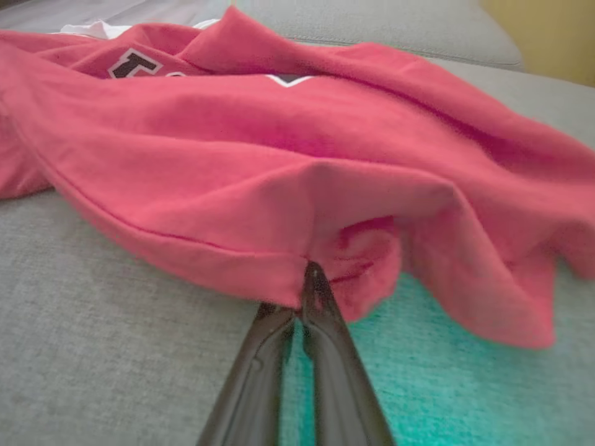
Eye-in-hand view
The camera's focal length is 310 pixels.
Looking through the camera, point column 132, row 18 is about 163.5 cm away.
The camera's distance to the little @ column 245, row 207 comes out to 8.3 cm.
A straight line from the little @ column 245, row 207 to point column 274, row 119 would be 4.4 cm long.
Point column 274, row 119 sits 11.2 cm from the camera.
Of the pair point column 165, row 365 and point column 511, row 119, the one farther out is point column 511, row 119.
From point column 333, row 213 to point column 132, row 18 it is 207.0 cm.
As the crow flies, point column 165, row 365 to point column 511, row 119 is 15.5 cm.
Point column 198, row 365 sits 8.4 cm from the camera.
